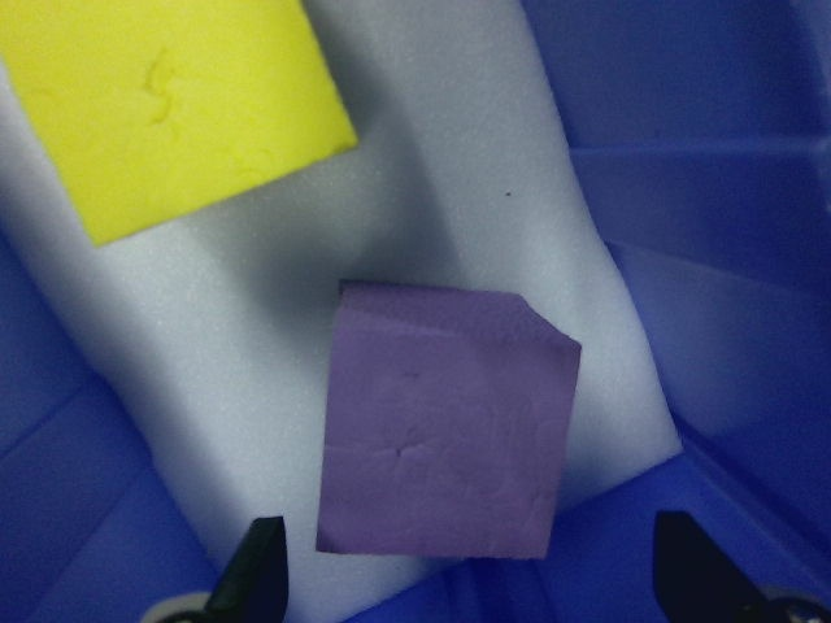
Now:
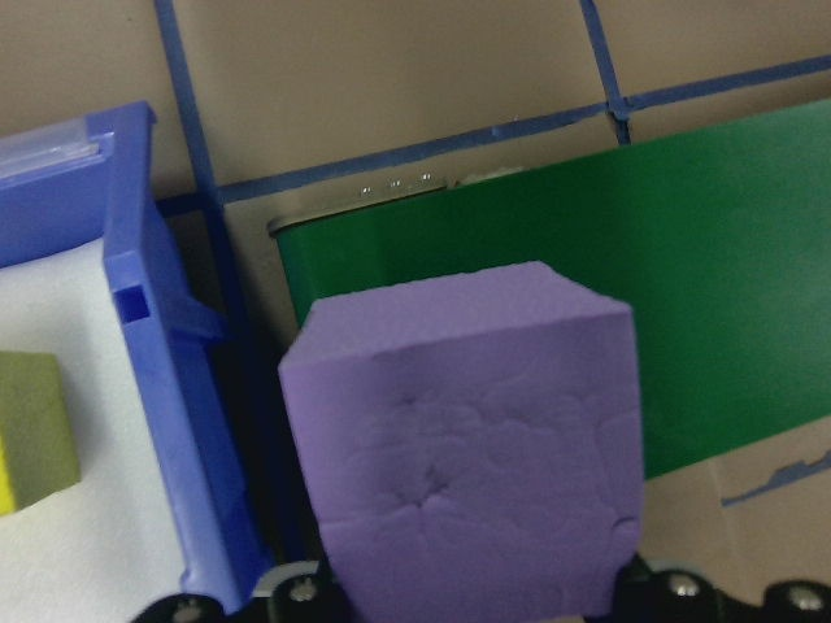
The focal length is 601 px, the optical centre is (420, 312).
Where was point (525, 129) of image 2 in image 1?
out of view
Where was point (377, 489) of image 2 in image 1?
moved
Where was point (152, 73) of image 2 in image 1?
out of view
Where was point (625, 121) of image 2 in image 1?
out of view
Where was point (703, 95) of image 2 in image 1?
out of view
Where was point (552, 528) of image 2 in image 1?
moved
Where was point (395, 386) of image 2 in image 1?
moved
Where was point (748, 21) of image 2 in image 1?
out of view
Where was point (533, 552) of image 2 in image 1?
moved
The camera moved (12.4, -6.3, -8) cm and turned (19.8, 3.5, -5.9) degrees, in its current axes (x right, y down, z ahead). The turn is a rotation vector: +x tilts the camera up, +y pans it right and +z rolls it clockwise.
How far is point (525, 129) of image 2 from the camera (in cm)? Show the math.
Same point in image 1: out of view, so can't triangulate
Estimated depth ≈ 35.0 cm
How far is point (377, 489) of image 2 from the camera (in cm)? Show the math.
Same point in image 1: it moved, so can't triangulate
Estimated depth ≈ 10.7 cm
